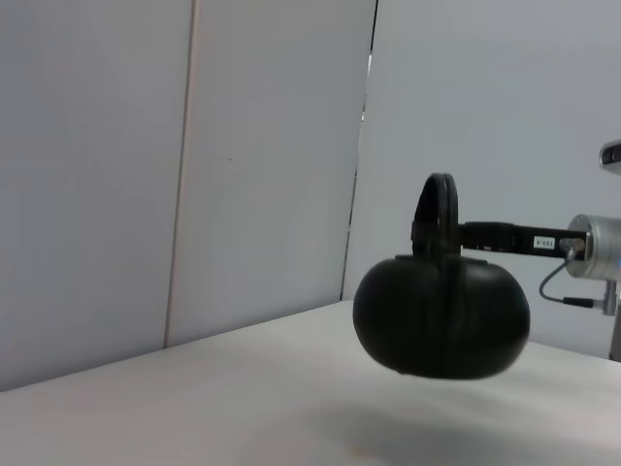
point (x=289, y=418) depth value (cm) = 49.6
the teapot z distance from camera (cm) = 39.2
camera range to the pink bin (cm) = no pink bin in this image
